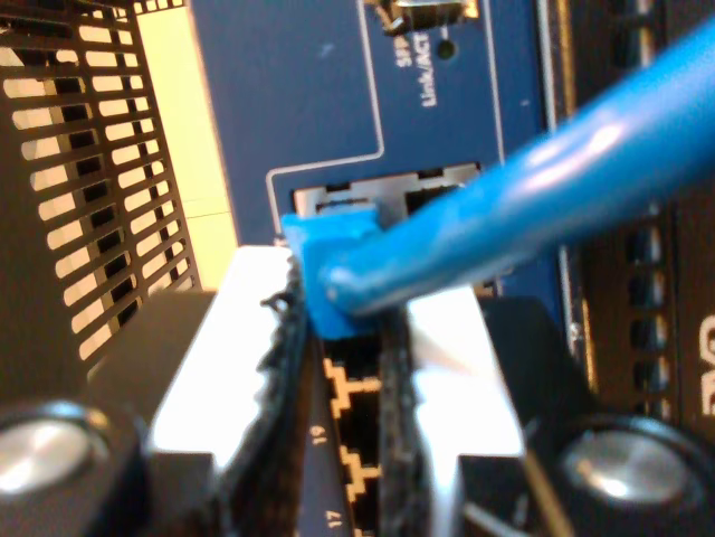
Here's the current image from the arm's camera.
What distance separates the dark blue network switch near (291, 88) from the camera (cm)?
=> 8.9
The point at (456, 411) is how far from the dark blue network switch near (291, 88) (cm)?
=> 4.7
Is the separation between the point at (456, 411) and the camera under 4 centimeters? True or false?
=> False
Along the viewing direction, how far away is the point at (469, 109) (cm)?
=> 8.9
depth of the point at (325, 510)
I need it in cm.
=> 10.6
